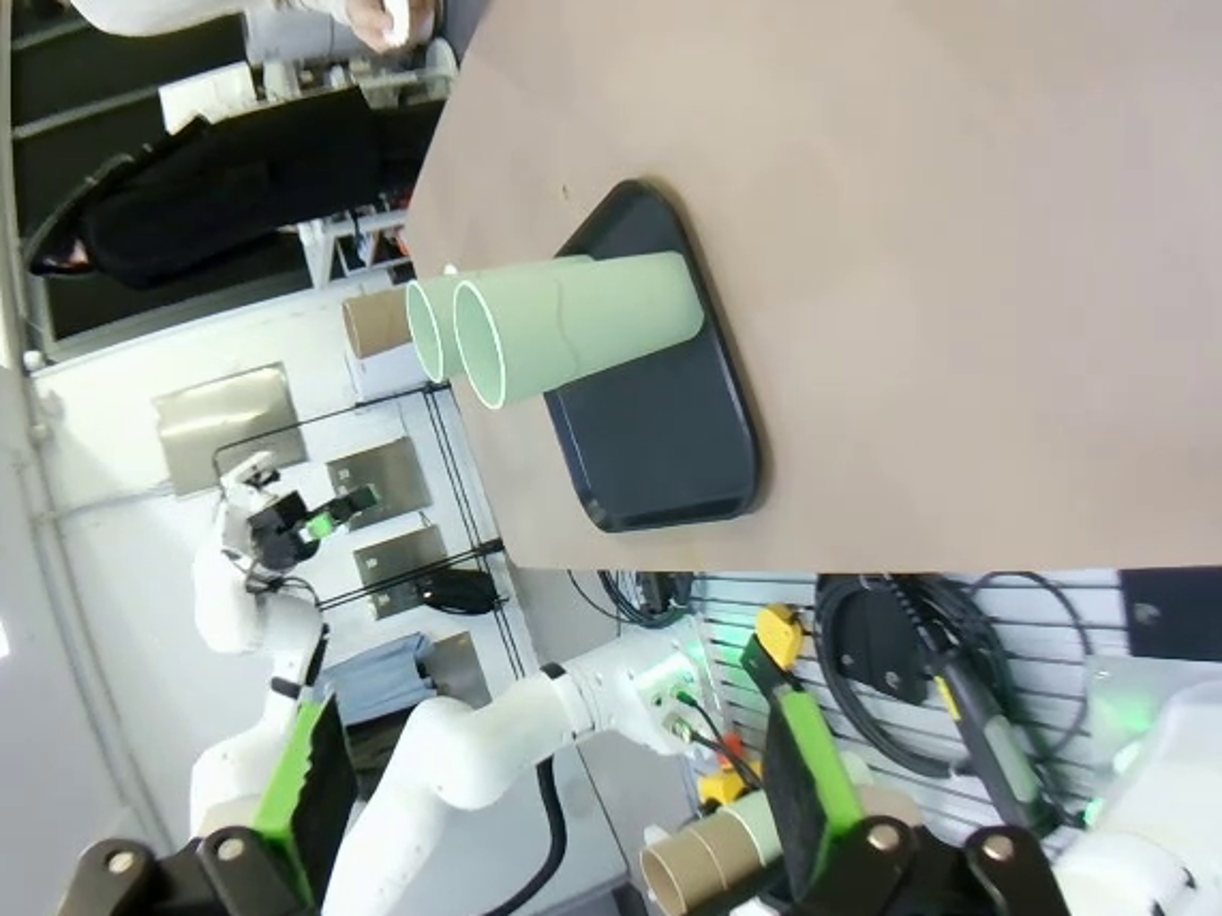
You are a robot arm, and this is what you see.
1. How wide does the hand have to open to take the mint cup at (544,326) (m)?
0.076 meters
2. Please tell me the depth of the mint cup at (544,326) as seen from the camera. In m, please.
0.473 meters
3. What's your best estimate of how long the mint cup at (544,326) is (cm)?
16.7 centimeters
